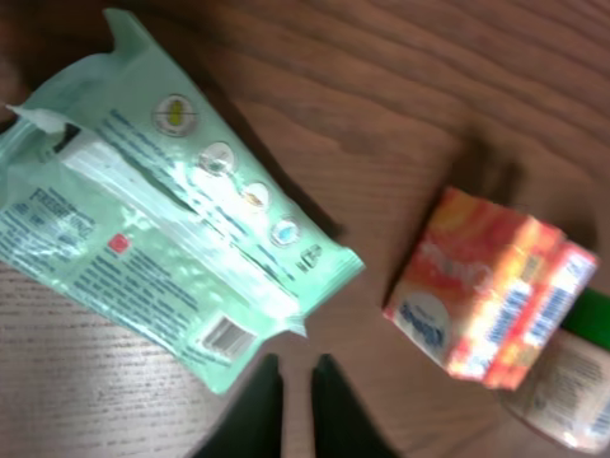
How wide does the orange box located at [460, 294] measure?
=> 5.2 cm
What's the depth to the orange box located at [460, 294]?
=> 17.8 cm
